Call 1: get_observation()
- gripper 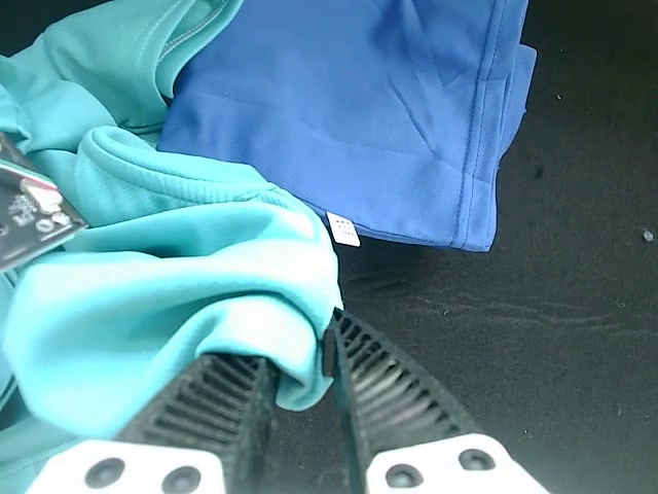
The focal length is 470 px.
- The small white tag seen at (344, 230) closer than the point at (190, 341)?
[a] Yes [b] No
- b
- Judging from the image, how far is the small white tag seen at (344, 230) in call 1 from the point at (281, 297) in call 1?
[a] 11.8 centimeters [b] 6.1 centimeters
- a
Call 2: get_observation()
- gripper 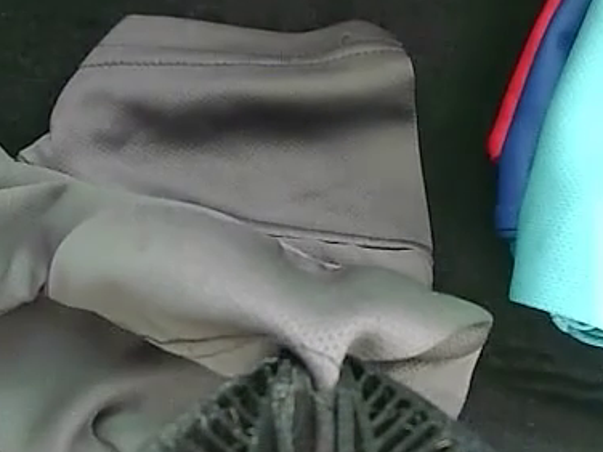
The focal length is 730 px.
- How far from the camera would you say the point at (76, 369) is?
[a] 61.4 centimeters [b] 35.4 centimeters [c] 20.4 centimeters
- c
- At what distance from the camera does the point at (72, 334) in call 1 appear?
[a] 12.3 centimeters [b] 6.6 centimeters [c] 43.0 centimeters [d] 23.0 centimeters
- a
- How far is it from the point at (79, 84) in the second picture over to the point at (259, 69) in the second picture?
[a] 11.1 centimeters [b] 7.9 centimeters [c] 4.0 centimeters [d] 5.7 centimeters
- d
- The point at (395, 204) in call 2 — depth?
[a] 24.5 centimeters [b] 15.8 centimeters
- a
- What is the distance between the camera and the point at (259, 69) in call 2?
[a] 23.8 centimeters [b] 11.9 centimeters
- a
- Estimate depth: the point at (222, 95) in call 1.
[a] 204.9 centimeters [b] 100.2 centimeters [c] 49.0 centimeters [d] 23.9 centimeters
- d
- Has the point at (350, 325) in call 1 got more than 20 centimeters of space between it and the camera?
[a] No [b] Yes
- a
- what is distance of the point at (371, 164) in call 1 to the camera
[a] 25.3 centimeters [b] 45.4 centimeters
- a
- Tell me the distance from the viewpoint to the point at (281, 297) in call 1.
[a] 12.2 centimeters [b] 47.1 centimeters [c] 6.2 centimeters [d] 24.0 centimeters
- a
